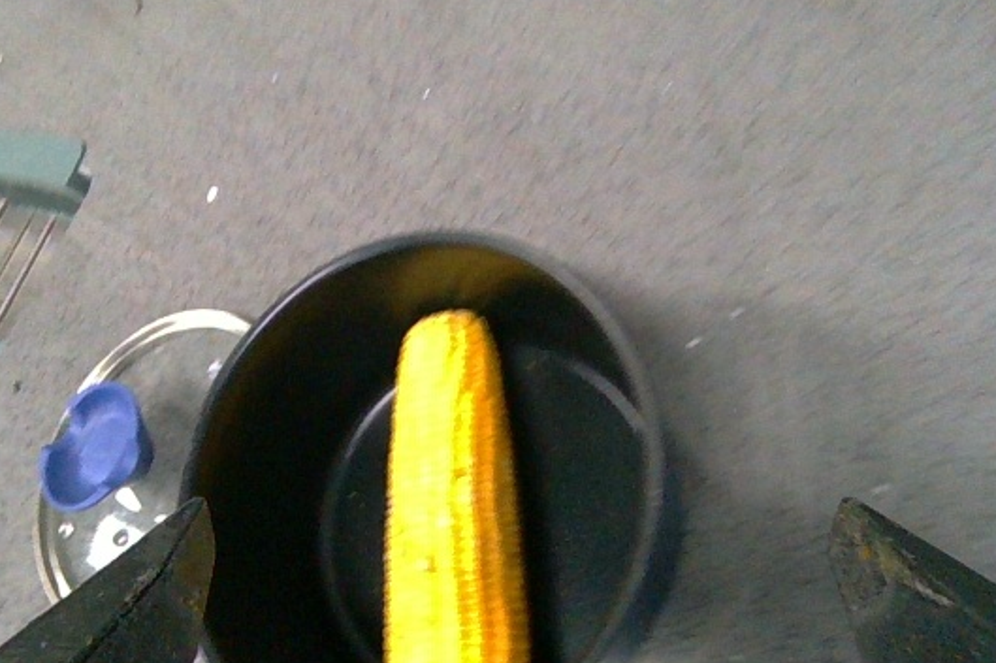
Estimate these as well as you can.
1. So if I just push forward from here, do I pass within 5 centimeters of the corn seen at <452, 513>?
no
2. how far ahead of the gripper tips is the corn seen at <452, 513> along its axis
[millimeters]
123
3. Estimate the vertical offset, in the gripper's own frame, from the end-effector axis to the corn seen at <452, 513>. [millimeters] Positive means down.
111
